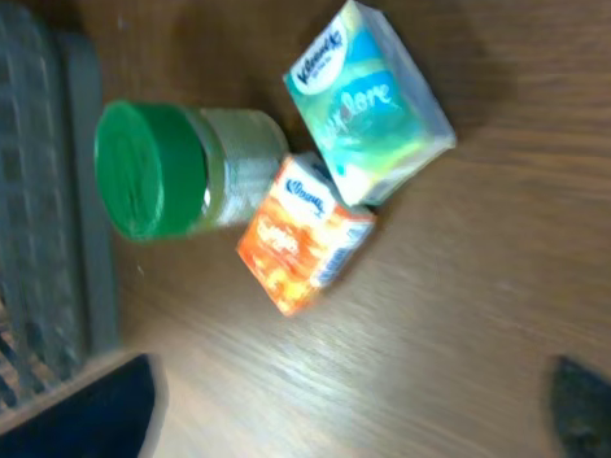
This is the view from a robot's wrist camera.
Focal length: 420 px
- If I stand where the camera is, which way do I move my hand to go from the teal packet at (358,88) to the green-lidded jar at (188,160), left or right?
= left
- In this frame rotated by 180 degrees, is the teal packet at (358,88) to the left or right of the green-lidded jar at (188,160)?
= left
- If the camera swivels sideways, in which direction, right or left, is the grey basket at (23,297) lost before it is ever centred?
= right
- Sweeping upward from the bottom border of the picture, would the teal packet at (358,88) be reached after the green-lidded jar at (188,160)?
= yes
